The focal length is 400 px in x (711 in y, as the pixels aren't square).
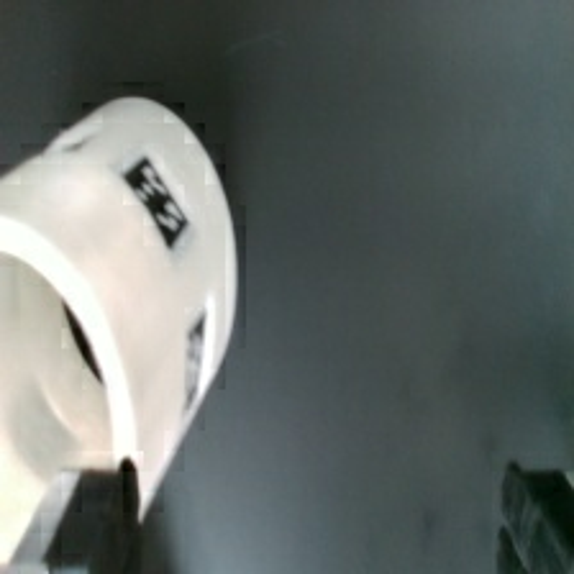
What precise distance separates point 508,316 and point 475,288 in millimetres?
19

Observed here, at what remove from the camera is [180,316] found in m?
0.132

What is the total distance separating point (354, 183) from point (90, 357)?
0.448ft

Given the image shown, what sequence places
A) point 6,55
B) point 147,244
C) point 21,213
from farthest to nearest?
1. point 6,55
2. point 147,244
3. point 21,213

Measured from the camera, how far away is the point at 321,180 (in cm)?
19.0

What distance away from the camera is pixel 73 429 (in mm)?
172

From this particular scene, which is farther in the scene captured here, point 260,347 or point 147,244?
point 260,347

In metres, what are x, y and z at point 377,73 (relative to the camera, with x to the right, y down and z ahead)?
(0.039, -0.053, 0.184)

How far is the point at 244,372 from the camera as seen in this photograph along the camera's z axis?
0.202 meters

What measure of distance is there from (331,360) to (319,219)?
4.1 cm

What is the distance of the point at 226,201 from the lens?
0.624 ft

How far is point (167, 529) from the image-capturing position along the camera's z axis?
0.698 feet

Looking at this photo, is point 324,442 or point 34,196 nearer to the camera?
point 34,196

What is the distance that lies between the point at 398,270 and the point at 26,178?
0.496 feet

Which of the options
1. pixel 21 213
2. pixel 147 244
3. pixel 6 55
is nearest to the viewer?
pixel 21 213

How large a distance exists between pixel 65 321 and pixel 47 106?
0.056m

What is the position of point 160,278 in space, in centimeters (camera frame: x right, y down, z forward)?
(-4.0, -0.1, 12.4)

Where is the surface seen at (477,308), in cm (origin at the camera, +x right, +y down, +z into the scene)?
(9.2, 0.7, 19.9)

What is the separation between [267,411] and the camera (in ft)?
0.672

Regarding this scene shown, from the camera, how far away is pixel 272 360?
201mm

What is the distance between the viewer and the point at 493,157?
0.622 feet

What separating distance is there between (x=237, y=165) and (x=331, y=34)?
2.13 inches

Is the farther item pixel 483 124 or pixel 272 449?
pixel 272 449
